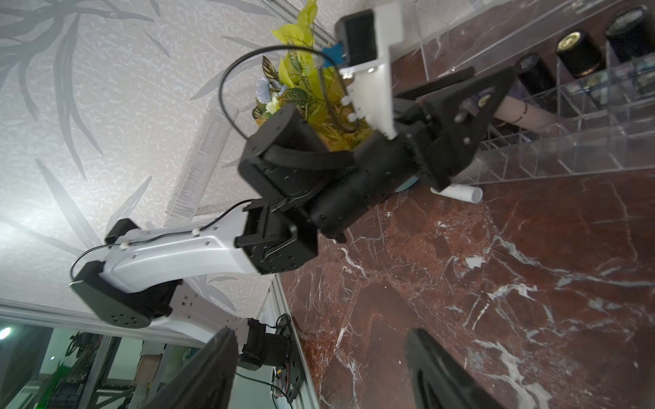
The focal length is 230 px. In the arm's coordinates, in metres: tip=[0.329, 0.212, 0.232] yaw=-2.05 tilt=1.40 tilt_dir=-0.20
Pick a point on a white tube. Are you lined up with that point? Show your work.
White tube: pixel (467, 193)
Where the gripper would land if lowered vertically: (566, 393)
Offset right in the picture ≈ 0.020 m, ignoring height (the point only appears left of the landing spot because of the viewpoint)
Offset up in the picture ≈ 0.181 m
Picture right, in the arm's axes = (cos(yaw), sin(yaw)) = (cos(-2.05), sin(-2.05)) = (-0.461, -0.887)
Picture up, in the arm's axes = (-sin(yaw), cos(yaw)) = (0.887, -0.461)
Move = offset right * picture right + offset up * picture up = 0.020 * (-0.461, -0.887) + 0.181 * (0.887, -0.461) = (0.151, -0.101) m
Goal = tip + move = (0.329, 0.212) + (0.151, -0.101) = (0.480, 0.111) m
Distance to move = sqrt(0.151^2 + (-0.101)^2) = 0.182 m
Lined up (within 0.02 m)? 0.182 >= 0.02, so no
